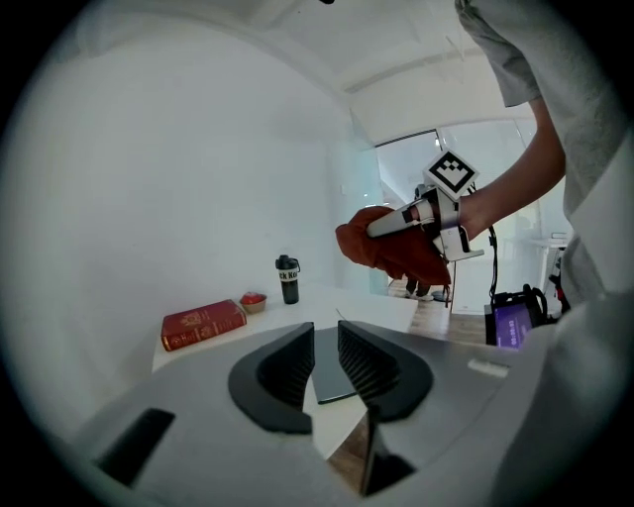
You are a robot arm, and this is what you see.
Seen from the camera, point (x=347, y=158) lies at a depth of 136 cm.
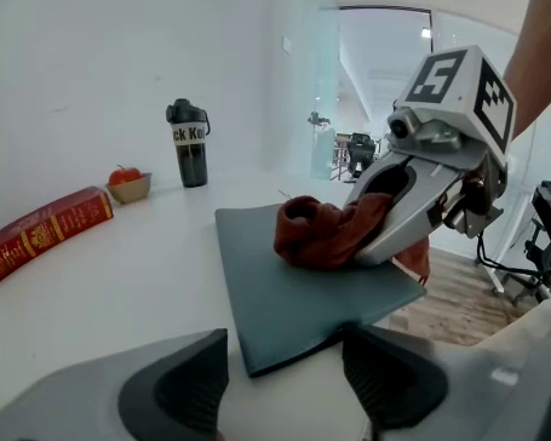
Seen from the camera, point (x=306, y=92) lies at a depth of 116 cm.
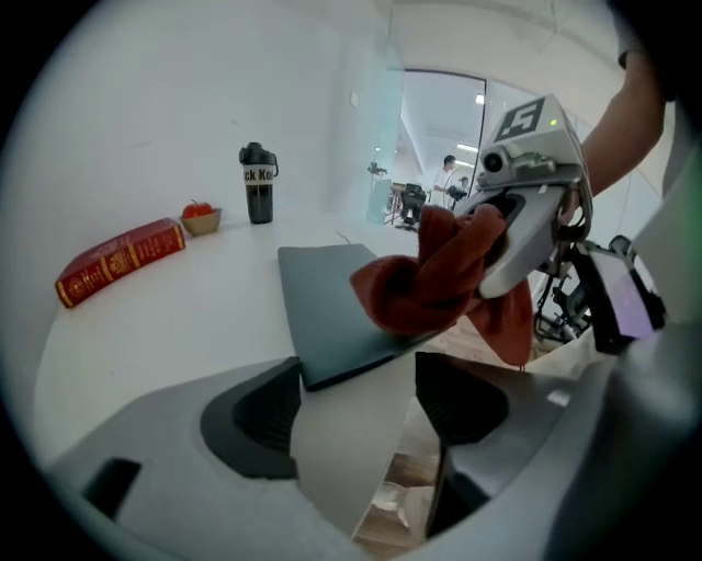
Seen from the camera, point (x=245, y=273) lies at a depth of 21 cm.
